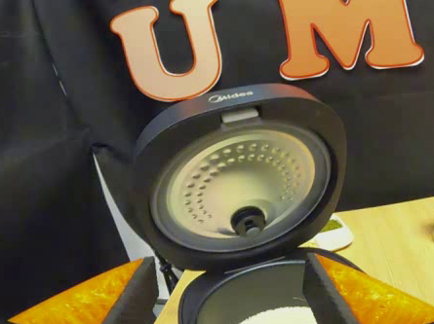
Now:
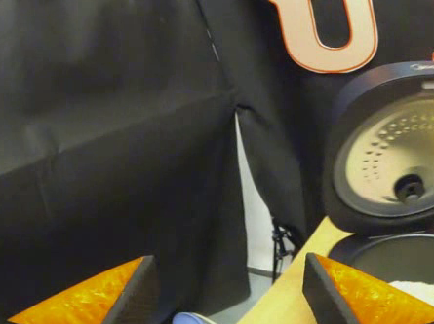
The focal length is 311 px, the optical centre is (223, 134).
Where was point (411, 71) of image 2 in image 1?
[205, 106]
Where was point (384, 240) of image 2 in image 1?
[241, 273]
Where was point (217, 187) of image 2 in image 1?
[87, 230]
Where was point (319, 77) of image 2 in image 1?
[166, 105]
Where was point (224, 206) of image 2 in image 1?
[101, 248]
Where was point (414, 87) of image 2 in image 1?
[214, 122]
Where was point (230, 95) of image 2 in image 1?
[84, 135]
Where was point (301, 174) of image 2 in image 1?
hidden
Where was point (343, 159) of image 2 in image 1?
[160, 205]
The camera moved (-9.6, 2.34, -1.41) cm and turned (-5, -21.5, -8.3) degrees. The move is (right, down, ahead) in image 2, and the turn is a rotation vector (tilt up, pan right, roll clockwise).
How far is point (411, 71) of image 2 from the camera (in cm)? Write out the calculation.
In image 1: (205, 106)
Lens distortion: too large to triangulate
Estimated depth ≈ 26.1 cm
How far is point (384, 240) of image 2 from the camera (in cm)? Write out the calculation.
In image 1: (241, 273)
Lens distortion: too large to triangulate
Estimated depth ≈ 38.1 cm
